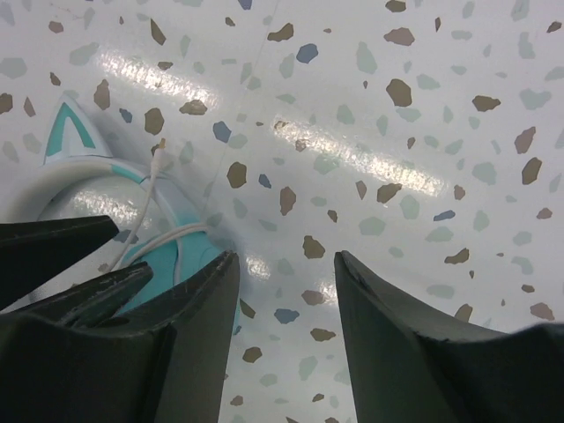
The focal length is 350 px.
> Tell me the gap between the fingertips and the teal-and-white cat ear.
a: 46 cm
b: 28 cm
c: 17 cm
d: 11 cm
c
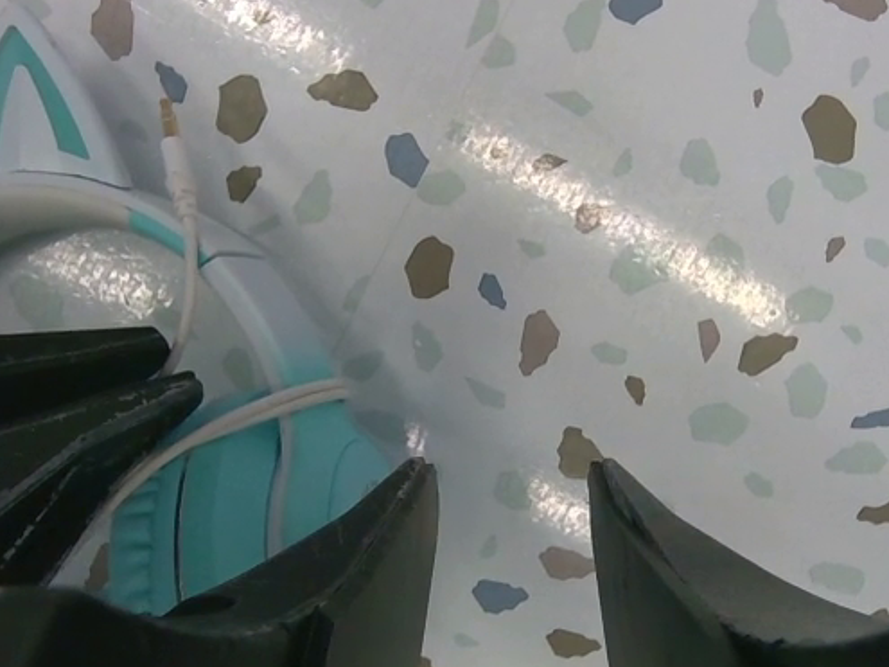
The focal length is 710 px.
> Tell me the gap between the fingertips and the teal-and-white cat ear.
a: 10 cm
b: 7 cm
c: 15 cm
c
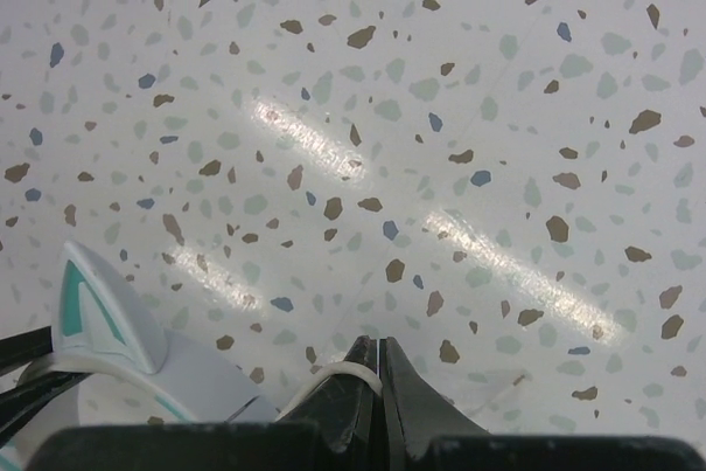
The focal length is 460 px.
> Tell me the gap between the fingertips and the teal-and-white cat ear.
a: 21 cm
b: 5 cm
c: 2 cm
d: 10 cm
d
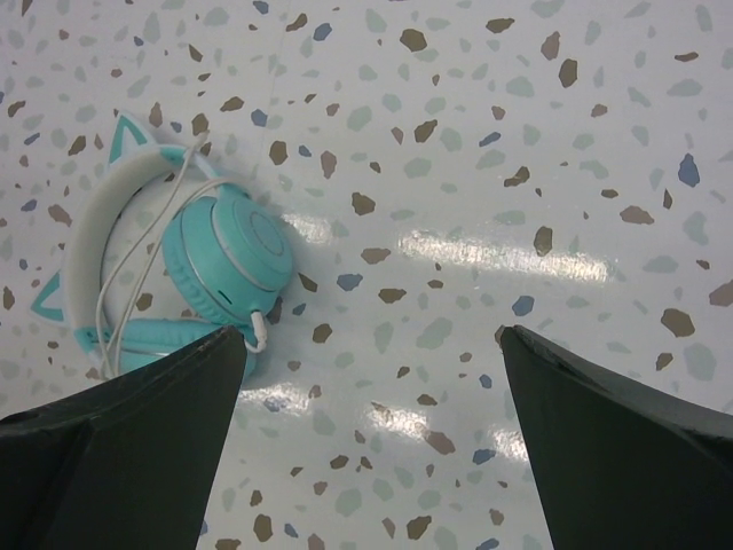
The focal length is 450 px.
> Tell me the gap between the fingertips and the teal-and-white cat ear at [133, 136].
a: 28 cm
b: 59 cm
a
